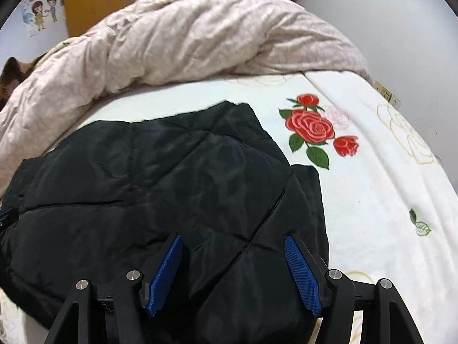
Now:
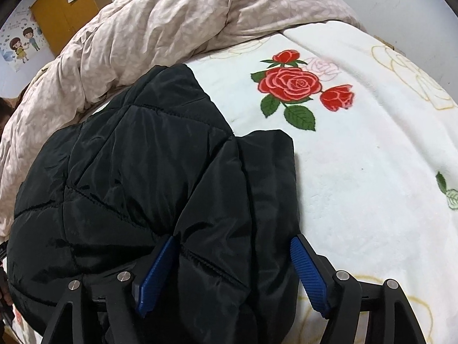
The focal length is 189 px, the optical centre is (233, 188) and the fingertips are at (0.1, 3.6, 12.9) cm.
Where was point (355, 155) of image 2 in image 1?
[356, 191]
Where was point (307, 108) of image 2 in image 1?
[323, 150]
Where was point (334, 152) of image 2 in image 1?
[341, 187]
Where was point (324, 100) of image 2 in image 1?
[336, 145]
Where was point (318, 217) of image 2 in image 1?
[330, 230]
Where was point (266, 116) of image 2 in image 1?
[292, 150]
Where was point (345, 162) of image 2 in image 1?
[349, 195]
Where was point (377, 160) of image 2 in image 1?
[370, 196]
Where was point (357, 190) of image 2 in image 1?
[355, 215]
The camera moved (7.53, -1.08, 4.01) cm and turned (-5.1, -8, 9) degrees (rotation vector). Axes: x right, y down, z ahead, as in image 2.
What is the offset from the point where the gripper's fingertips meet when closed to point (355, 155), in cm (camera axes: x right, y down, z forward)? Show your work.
Same point in image 1: (356, 191)
Lens distortion: too large to triangulate
Depth by eye ≈ 14.9 cm
Right of the camera ≈ 11.6 cm
Down from the camera ≈ -3.2 cm
From the fingertips = (right, down, depth) - fingertips = (11.6, -3.2, 14.9) - (0.1, 3.6, 12.9) = (11.5, -6.8, 2.0) cm
Between the fingers? no
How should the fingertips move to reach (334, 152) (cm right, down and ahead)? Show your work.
Same point in image 1: (341, 187)
Lens distortion: too large to triangulate
Depth by eye ≈ 15.9 cm
Right of the camera ≈ 9.6 cm
Down from the camera ≈ -3.5 cm
From the fingertips = (right, down, depth) - fingertips = (9.6, -3.5, 15.9) - (0.1, 3.6, 12.9) = (9.5, -7.1, 3.0) cm
Between the fingers? no
